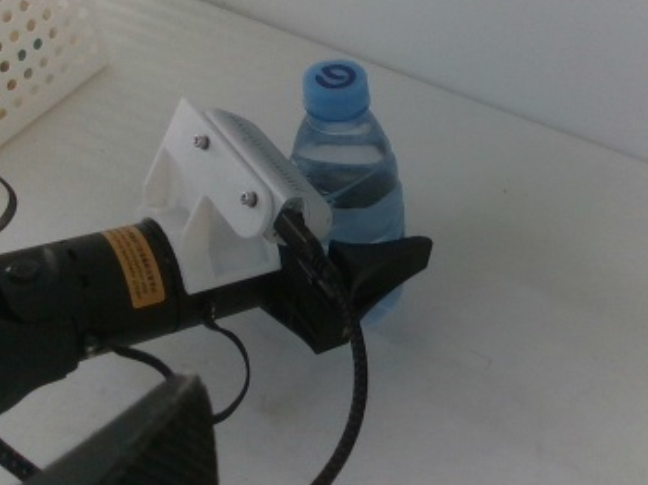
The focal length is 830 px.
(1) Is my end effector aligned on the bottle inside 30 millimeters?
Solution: No
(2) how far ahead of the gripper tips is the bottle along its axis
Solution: Around 303 millimeters
